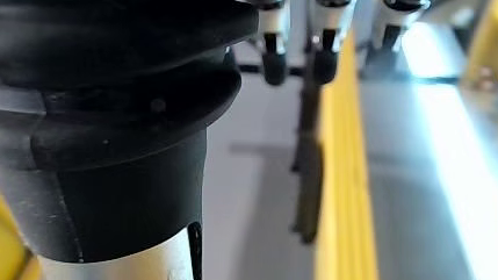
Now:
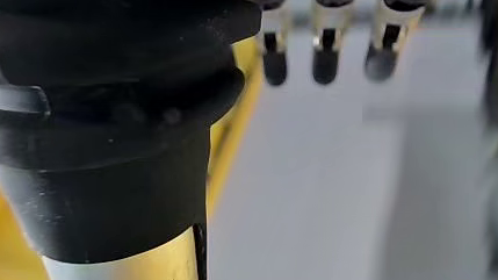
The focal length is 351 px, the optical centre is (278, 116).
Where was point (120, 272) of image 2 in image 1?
on the gripper
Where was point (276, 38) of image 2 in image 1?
on the gripper
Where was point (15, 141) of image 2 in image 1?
on the gripper
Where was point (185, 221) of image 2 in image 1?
on the gripper
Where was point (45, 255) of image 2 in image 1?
on the gripper
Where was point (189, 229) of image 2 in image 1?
on the gripper
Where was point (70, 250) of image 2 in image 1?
on the gripper
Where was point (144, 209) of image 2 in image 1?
on the gripper
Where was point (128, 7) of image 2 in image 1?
on the gripper
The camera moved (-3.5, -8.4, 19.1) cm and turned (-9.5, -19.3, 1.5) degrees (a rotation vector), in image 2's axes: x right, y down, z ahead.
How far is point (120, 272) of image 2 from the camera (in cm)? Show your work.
Match in image 1: it moves with the camera, so can't triangulate
Depth: about 7.5 cm
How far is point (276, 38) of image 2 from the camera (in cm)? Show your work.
Match in image 1: it moves with the camera, so can't triangulate
Depth: about 15.5 cm
